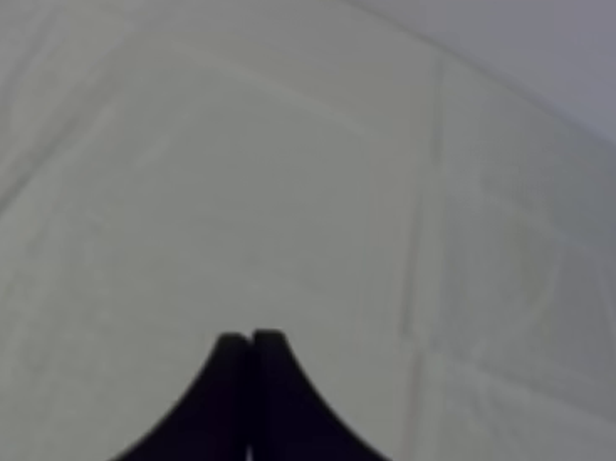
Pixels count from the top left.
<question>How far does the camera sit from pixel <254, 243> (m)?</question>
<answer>roughly 0.364 m</answer>
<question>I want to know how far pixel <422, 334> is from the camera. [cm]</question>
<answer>roughly 36.1 cm</answer>
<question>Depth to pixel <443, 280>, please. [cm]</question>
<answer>roughly 39.6 cm</answer>
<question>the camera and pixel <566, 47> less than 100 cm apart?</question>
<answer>yep</answer>
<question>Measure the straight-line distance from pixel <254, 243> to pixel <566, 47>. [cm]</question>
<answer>roughly 39.8 cm</answer>
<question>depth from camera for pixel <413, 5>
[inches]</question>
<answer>roughly 23.4 in</answer>
